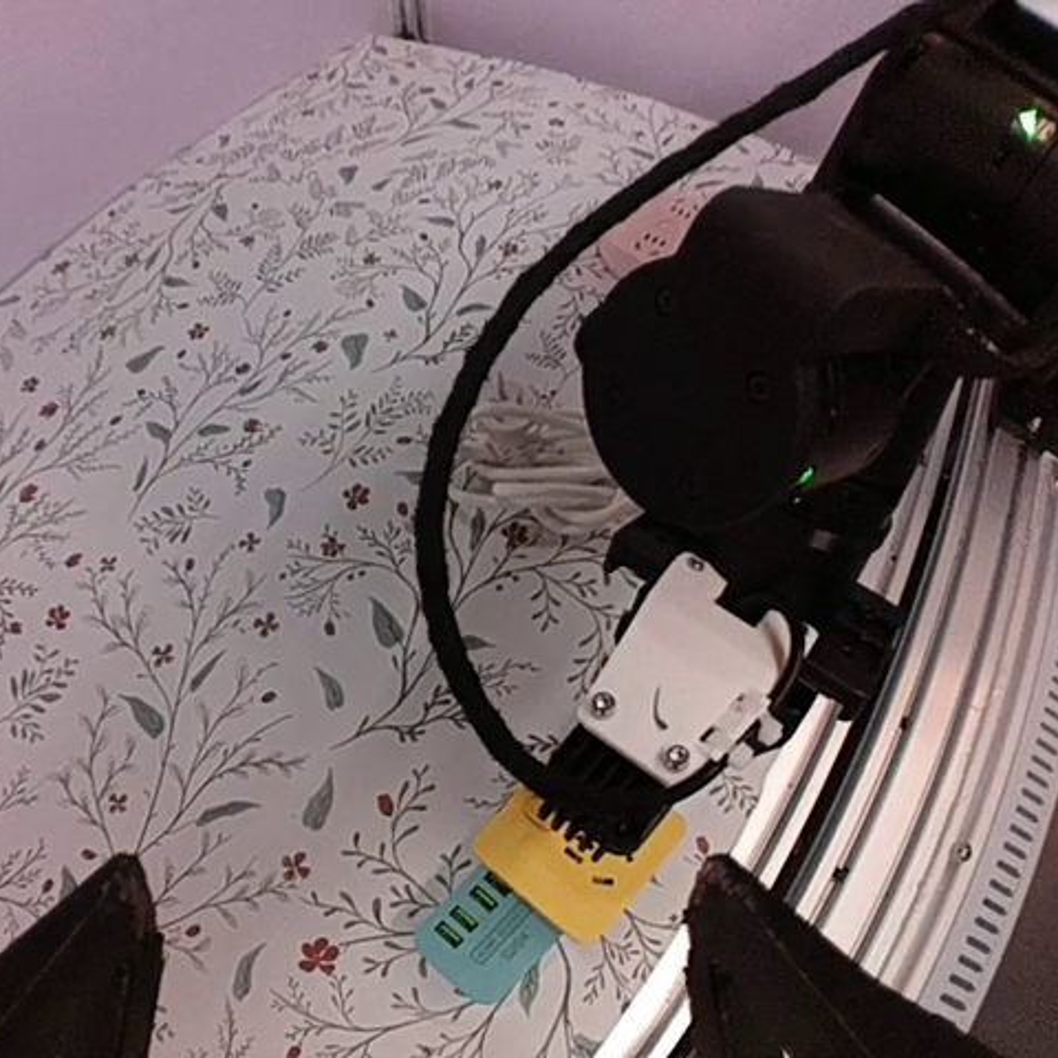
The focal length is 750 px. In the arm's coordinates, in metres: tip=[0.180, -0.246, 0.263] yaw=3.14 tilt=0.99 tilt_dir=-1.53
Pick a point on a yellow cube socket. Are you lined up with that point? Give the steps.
Yellow cube socket: at (580, 891)
Spot straight below the gripper: (460, 925)
Error right in the picture ≈ 0.045 m
Error up in the picture ≈ 0.010 m
Picture right, in the arm's axes = (cos(yaw), sin(yaw)) = (cos(3.14), sin(3.14)) = (-1.000, 0.002)
Picture up, in the arm's axes = (-sin(yaw), cos(yaw)) = (-0.002, -1.000)
Move = error right × picture right + error up × picture up = 0.045 × (-1.000, 0.002) + 0.010 × (-0.002, -1.000) = (-0.045, -0.010) m
Target = tip + move = (0.180, -0.246) + (-0.045, -0.010) = (0.135, -0.256) m
Length of the move = √((-0.045)² + (-0.010)²) = 0.046 m
Lined up (within 0.02 m)? 0.046 ≥ 0.02, so no
